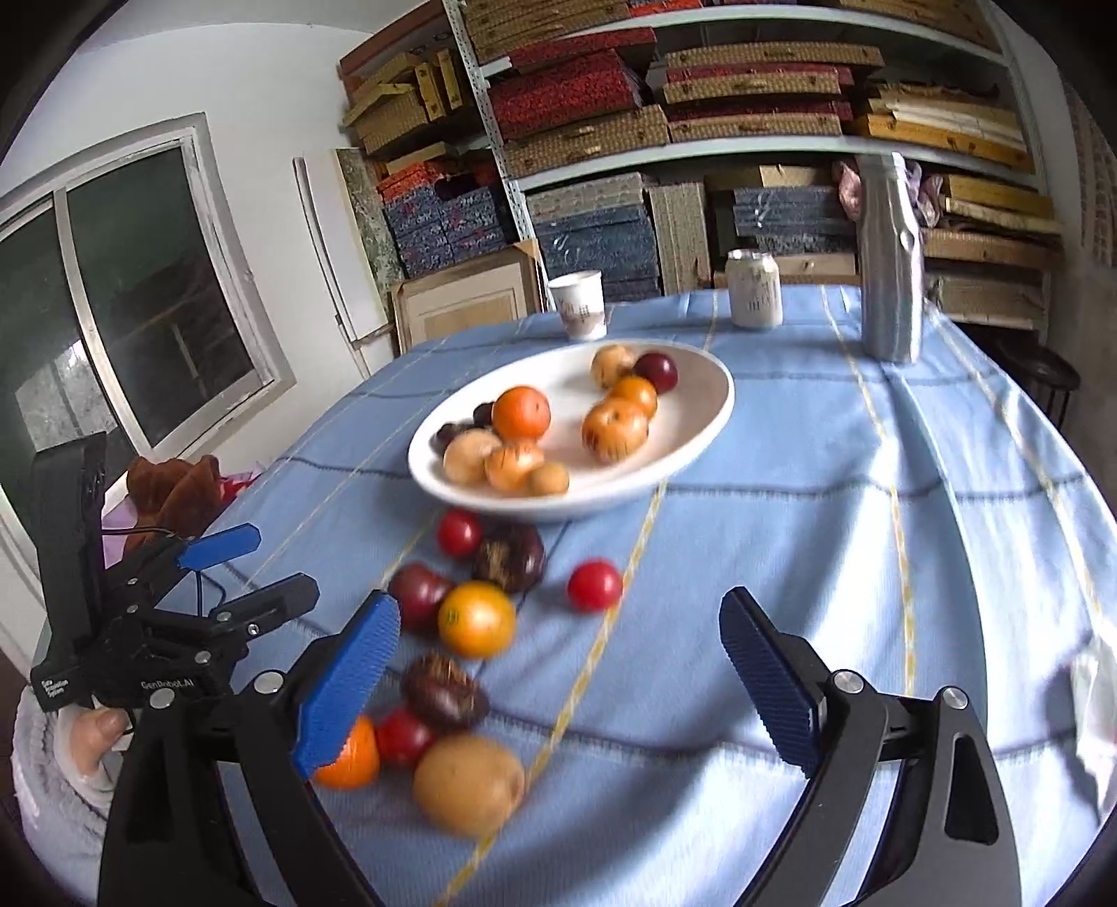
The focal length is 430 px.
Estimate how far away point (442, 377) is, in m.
0.579
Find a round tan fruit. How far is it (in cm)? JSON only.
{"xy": [471, 782], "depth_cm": 12.5}
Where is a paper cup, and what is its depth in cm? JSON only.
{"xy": [579, 301], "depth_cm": 51.7}
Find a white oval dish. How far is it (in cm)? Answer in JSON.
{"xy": [591, 495], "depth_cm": 22.4}
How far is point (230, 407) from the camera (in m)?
1.115
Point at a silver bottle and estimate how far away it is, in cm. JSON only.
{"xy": [890, 243], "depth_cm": 26.4}
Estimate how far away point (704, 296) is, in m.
0.566
